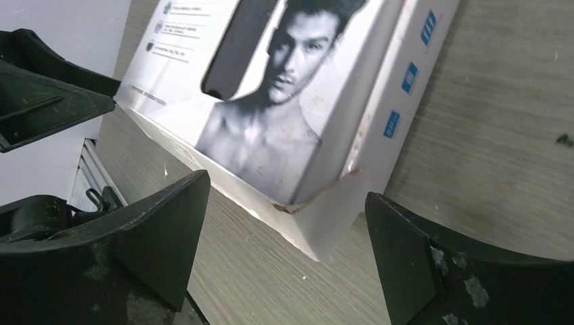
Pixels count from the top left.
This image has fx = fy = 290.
I'd like to know which is nearer the camera: the surface at x=112, y=185 or the surface at x=208, y=250.
Answer:
The surface at x=208, y=250.
Is the surface at x=472, y=13 less than 7.9 centimeters from the camera?
Answer:
No.
Where along the depth axis is the surface at x=409, y=143, counting from the camera? In cm, please.
Answer:
20.4 centimeters.
For the log: distance between the surface at x=472, y=13 and the surface at x=208, y=250? In cm, please.
Answer:
32.9 centimeters.
How far is the surface at x=363, y=110 from the surface at x=409, y=143? In cm, please.
Answer:
7.9 centimeters.
What's the straight distance from the surface at x=294, y=13 over to the surface at x=268, y=61? In cm, please.
Answer:
3.1 centimeters.
